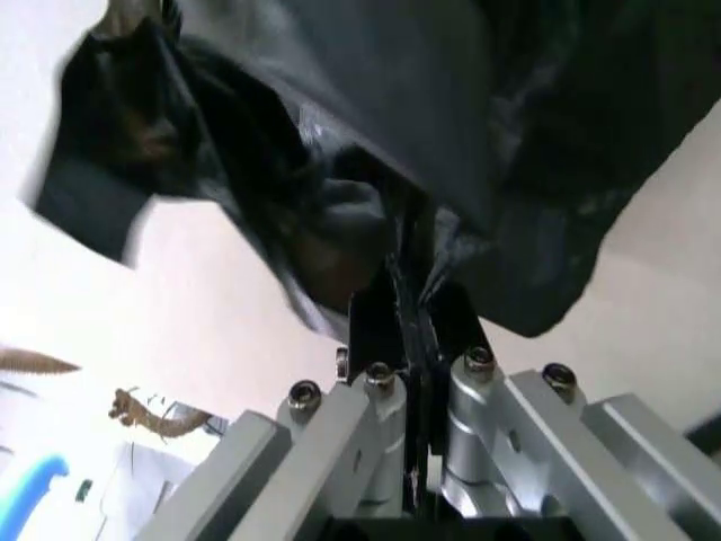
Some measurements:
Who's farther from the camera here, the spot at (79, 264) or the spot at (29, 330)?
The spot at (29, 330).
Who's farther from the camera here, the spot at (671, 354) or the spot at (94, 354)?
The spot at (94, 354).
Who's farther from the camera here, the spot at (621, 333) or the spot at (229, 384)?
The spot at (229, 384).
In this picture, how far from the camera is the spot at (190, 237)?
408 millimeters.
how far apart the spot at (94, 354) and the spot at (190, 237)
293 millimeters.
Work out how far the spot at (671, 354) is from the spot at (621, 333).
65 millimeters.
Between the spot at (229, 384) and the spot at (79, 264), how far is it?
230 millimeters.
